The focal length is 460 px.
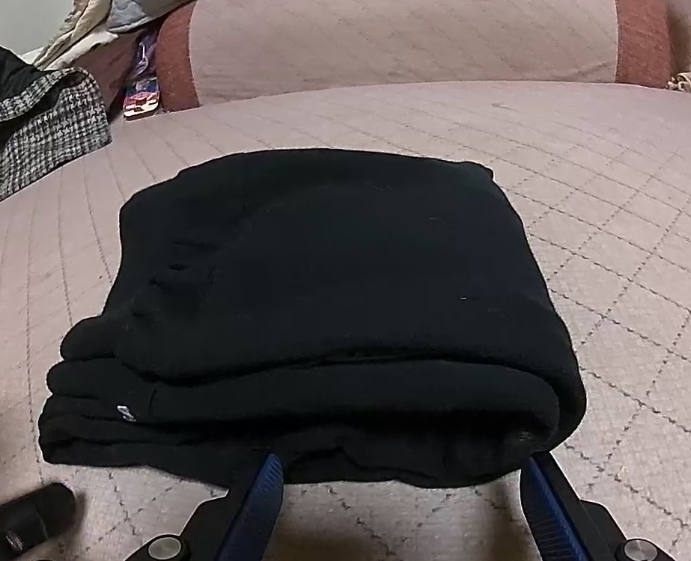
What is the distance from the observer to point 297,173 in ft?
0.707

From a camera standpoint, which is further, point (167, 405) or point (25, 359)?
point (25, 359)

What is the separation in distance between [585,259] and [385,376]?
0.533ft

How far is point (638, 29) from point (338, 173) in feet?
1.953

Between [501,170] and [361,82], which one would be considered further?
[361,82]

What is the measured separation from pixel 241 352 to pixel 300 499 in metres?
0.057

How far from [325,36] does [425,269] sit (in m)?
0.579

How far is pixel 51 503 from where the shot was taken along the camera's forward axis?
12.6 cm

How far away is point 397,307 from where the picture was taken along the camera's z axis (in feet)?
0.414

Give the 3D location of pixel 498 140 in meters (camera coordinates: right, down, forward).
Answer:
(0.124, -0.119, 0.359)

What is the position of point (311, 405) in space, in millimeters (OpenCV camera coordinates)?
(-9, 32, 116)

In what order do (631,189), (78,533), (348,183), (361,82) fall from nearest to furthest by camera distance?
1. (78,533)
2. (348,183)
3. (631,189)
4. (361,82)

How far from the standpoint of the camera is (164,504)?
145 millimetres

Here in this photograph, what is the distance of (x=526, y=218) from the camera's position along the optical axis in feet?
0.855

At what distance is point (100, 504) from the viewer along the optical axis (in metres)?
0.146

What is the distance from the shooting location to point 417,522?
128 millimetres

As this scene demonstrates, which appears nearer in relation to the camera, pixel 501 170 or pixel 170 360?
pixel 170 360

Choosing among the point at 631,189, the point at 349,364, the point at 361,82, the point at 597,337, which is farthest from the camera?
the point at 361,82

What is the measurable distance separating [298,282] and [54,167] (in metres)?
0.613

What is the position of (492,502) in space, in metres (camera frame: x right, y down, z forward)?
(0.046, 0.070, 0.129)

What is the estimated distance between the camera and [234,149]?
17.09 inches

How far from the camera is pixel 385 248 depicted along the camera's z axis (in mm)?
156

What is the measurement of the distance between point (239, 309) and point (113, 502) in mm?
94
